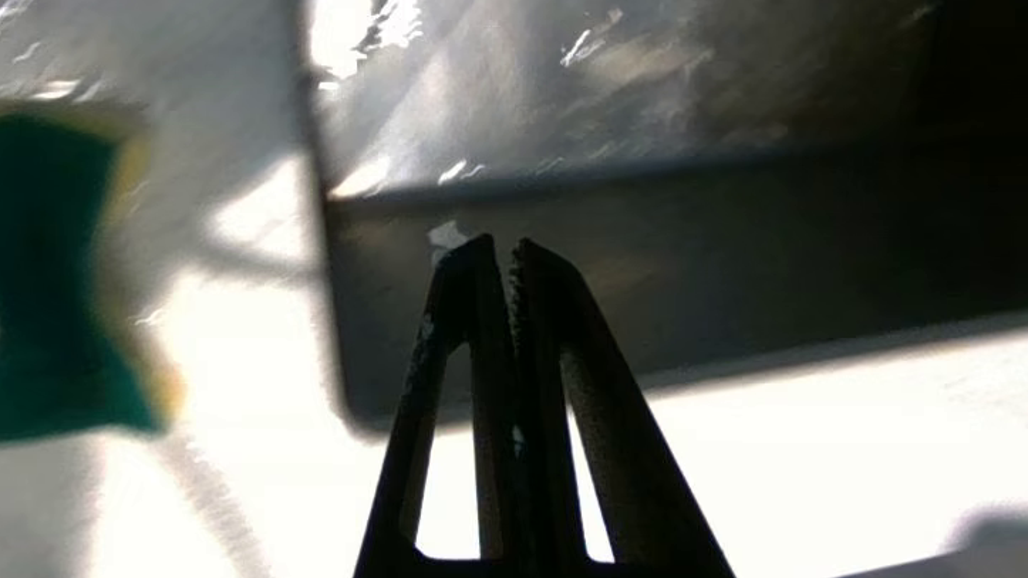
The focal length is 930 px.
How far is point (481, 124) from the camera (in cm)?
48.9
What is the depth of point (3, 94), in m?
0.245
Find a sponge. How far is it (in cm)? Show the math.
Location: (47, 277)
Edges: (25, 101), (59, 436)
Size in the image = sqrt((59 - 25)^2 + (436 - 101)^2) = 337 px
Actual size: about 10.1 cm
Distance = focal length * actual size / size in the image = 930 * 10.1 / 337 = 27.9 cm
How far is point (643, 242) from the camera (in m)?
0.447
